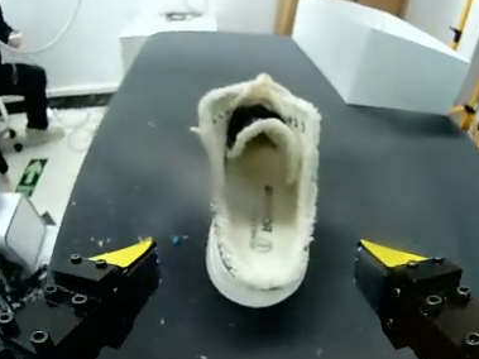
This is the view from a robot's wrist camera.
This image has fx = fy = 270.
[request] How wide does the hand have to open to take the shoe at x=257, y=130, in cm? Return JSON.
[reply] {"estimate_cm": 7.4}
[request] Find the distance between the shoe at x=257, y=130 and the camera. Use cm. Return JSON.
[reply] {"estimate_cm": 19.8}
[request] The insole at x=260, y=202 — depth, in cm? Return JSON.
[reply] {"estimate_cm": 22.7}
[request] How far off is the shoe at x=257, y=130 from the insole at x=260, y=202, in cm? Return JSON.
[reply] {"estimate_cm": 6.6}
